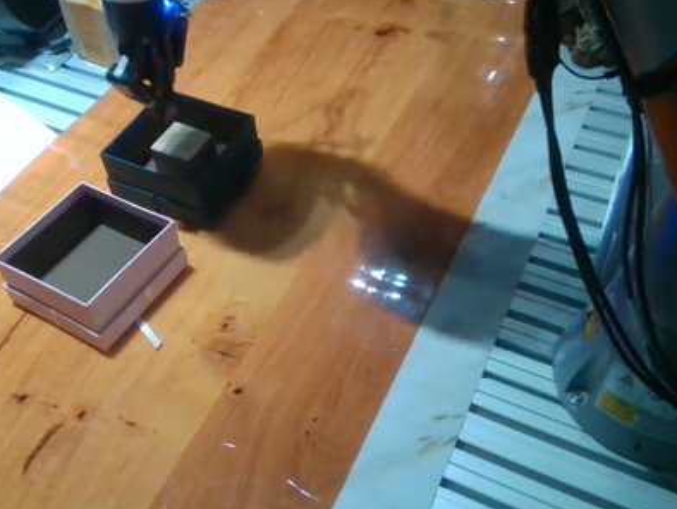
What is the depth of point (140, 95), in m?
0.885
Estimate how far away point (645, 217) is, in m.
0.702
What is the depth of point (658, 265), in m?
0.677
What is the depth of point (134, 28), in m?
0.828
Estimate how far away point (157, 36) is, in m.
0.878
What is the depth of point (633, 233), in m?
0.710
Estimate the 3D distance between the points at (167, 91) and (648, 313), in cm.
59.4
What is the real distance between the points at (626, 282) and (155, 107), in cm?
55.3
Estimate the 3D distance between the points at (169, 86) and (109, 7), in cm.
14.4
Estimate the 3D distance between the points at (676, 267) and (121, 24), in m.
0.589
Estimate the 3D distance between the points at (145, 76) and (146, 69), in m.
0.011
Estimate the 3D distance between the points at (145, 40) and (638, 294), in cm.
56.4
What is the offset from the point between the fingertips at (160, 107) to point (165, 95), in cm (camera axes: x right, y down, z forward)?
0.6, -1.5, 0.3
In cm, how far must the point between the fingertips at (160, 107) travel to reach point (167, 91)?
2.0
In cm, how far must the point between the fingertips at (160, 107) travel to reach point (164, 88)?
2.3
